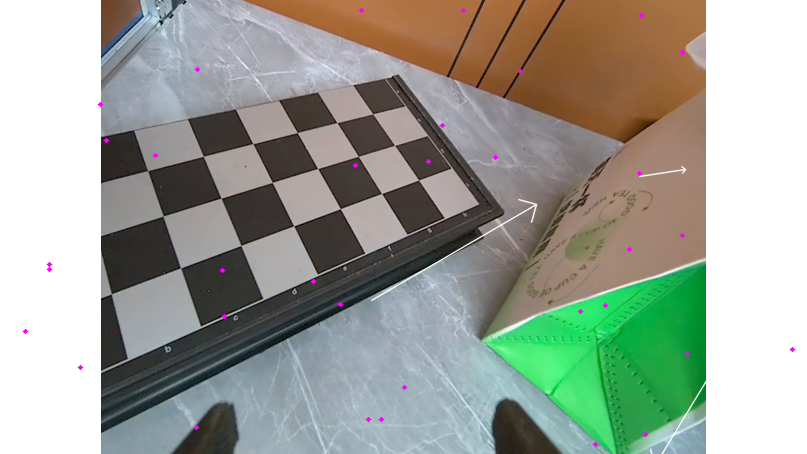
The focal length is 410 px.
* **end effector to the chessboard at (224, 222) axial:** 0.163 m.
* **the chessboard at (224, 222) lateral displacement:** Left 0.090 m.
